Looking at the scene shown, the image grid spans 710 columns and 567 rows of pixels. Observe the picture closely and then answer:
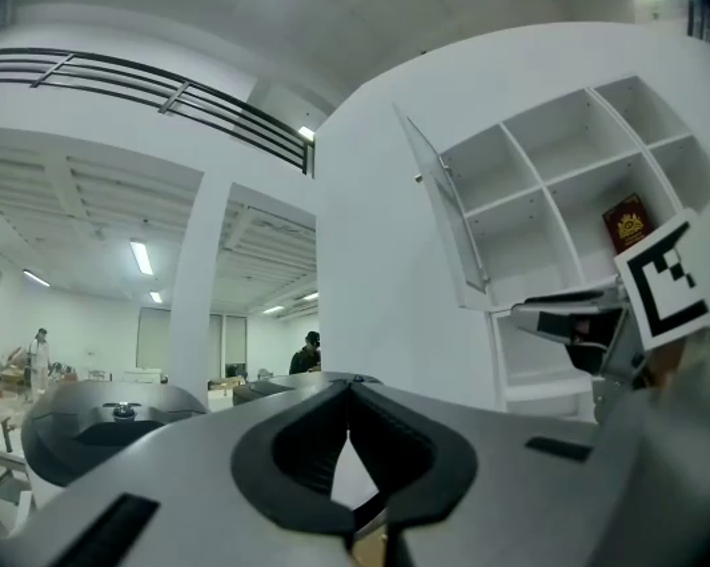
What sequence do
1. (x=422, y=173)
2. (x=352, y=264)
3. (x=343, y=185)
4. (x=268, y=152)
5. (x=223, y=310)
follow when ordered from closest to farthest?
(x=422, y=173), (x=352, y=264), (x=343, y=185), (x=268, y=152), (x=223, y=310)

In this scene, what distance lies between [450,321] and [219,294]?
4.847 m

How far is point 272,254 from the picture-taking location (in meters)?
2.803

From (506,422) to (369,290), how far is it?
115.1 centimetres

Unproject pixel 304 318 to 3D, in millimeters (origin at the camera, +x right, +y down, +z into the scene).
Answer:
(-1539, 1081, 5953)

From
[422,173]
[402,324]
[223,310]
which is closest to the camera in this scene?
[422,173]

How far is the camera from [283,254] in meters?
2.885

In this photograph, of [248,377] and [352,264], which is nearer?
[352,264]

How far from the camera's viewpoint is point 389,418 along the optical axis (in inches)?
2.88

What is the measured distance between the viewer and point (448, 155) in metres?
0.717

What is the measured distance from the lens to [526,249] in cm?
65.2

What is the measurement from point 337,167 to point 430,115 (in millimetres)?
926

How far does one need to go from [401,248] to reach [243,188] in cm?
125.2

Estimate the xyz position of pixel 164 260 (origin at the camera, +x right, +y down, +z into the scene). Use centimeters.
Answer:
(-300.9, -37.0, 242.7)

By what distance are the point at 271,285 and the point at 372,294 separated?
11.721 feet

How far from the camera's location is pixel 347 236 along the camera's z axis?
1434 millimetres

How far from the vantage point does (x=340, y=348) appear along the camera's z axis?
4.245 feet

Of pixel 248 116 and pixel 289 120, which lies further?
pixel 289 120

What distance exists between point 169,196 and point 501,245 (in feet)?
8.640

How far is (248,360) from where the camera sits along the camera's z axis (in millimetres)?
5670

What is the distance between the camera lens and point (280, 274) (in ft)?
12.090

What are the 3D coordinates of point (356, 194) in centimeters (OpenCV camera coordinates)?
(1.3, -66.9, 144.0)
